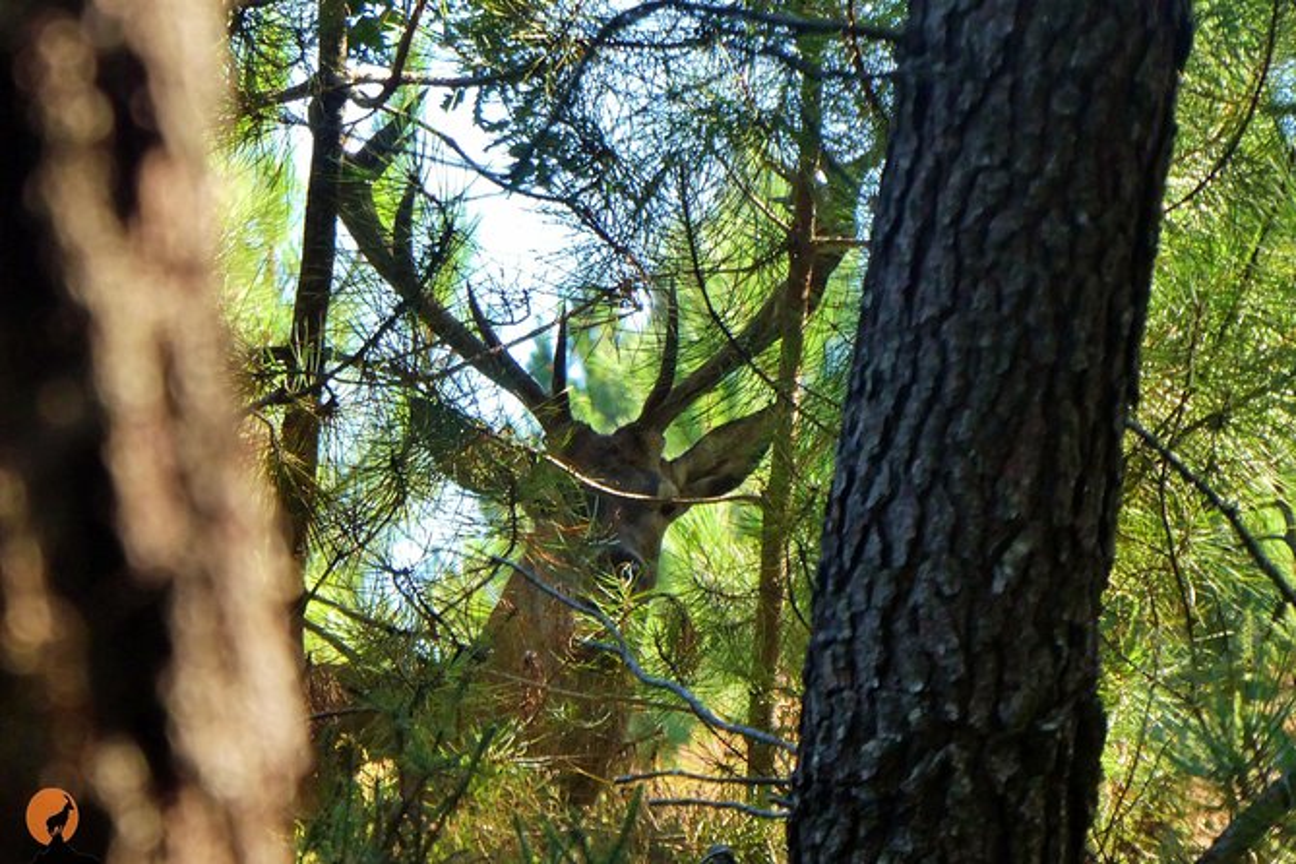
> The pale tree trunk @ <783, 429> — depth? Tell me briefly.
Estimated at 2.84 m.
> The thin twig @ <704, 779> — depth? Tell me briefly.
Estimated at 2.19 m.
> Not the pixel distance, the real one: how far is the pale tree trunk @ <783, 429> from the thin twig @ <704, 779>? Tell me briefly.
I'd say 0.76 m.
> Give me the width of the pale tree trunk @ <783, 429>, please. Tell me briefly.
Around 0.03 m across.
